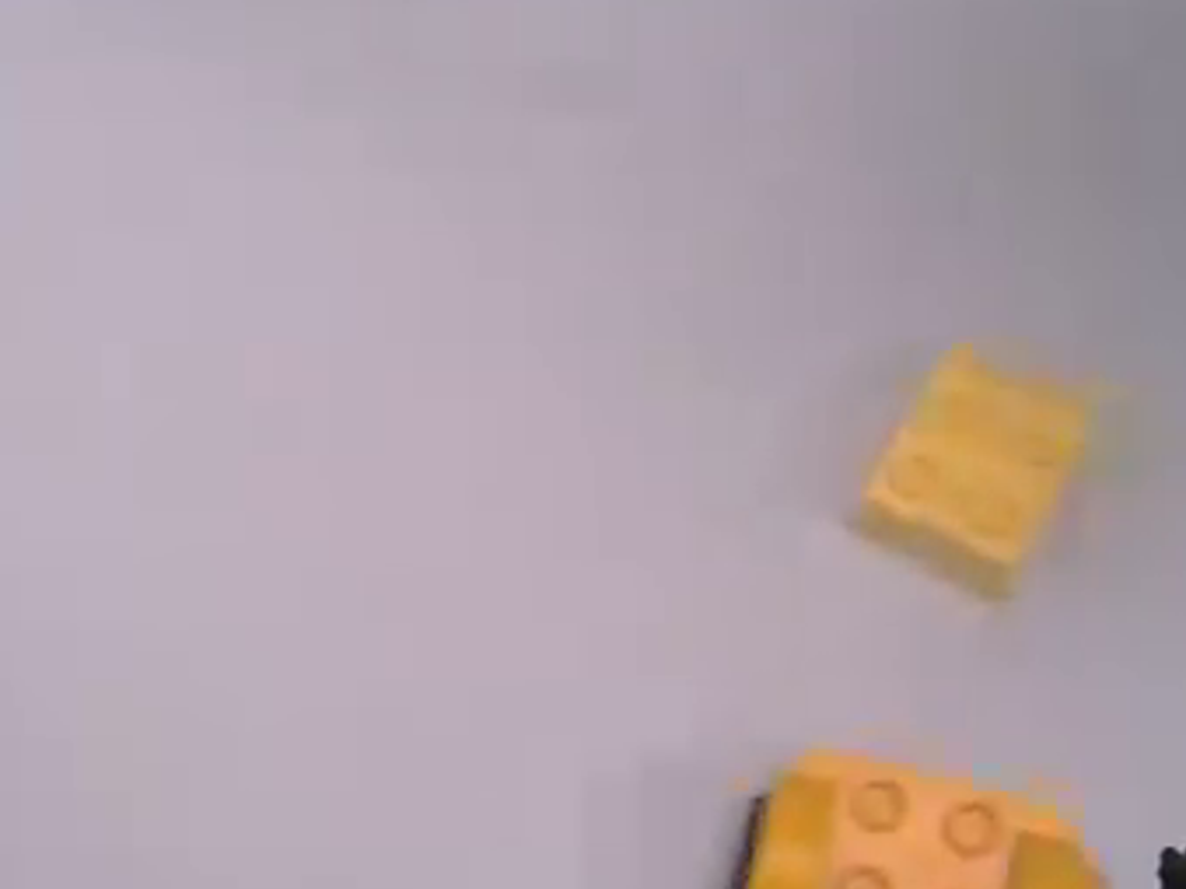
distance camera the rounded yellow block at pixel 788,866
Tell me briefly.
The distance from the camera to the rounded yellow block at pixel 788,866 is 0.230 m.
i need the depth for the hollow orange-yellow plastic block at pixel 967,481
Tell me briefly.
The hollow orange-yellow plastic block at pixel 967,481 is at a depth of 0.267 m.
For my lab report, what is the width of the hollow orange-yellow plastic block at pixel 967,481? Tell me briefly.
The estimated width of the hollow orange-yellow plastic block at pixel 967,481 is 0.033 m.
